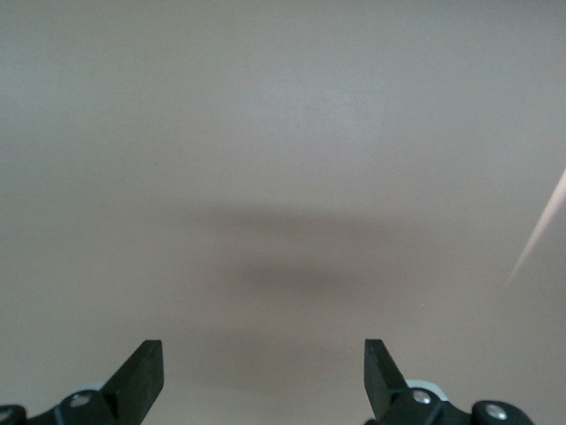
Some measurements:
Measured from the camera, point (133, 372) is 0.124 m away.
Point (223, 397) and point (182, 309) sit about 0.166 m from each other.
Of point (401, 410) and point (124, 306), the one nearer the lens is point (401, 410).
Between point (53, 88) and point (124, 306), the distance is 0.342 m.
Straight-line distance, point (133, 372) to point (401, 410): 0.092 m.
